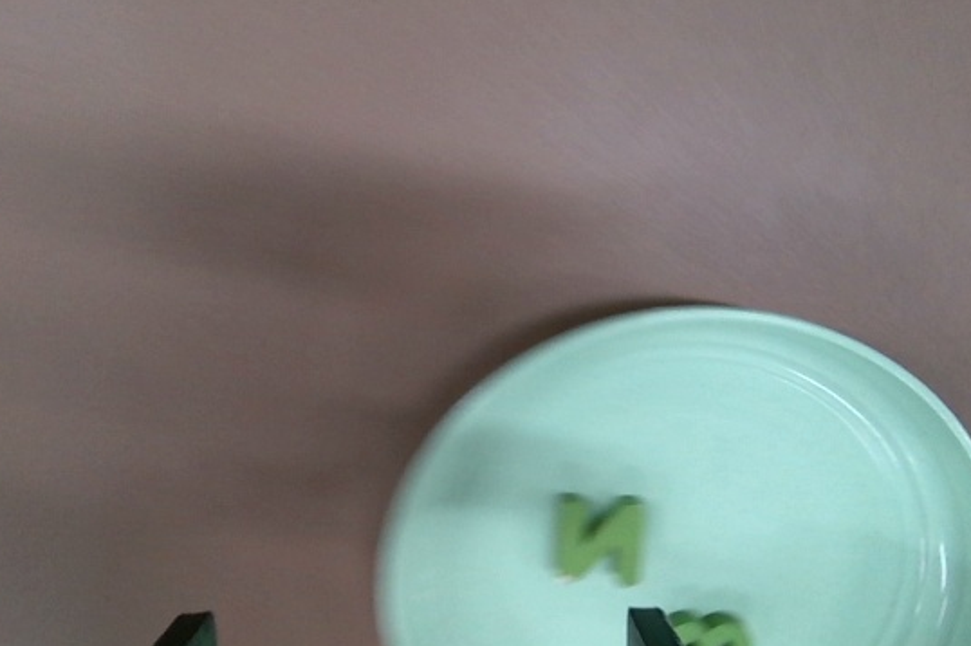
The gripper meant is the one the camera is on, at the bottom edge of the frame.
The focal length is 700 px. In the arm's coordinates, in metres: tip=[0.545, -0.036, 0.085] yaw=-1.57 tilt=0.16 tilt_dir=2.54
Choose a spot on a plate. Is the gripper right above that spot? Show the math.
Plate: at (823, 471)
Spot straight below the gripper: (452, 492)
Offset right in the picture: about 0.124 m
Offset up in the picture: about 0.005 m
Picture right, in the arm's axes = (cos(yaw), sin(yaw)) = (cos(-1.57), sin(-1.57)) = (0.001, -1.000)
Picture up, in the arm's axes = (-sin(yaw), cos(yaw)) = (1.000, 0.001)
Move = offset right * picture right + offset up * picture up = 0.124 * (0.001, -1.000) + 0.005 * (1.000, 0.001) = (0.005, -0.124) m
Goal = tip + move = (0.545, -0.036) + (0.005, -0.124) = (0.550, -0.160) m
Distance to move = sqrt(0.005^2 + (-0.124)^2) = 0.124 m
Lined up (within 0.02 m)? 0.124 >= 0.02, so no
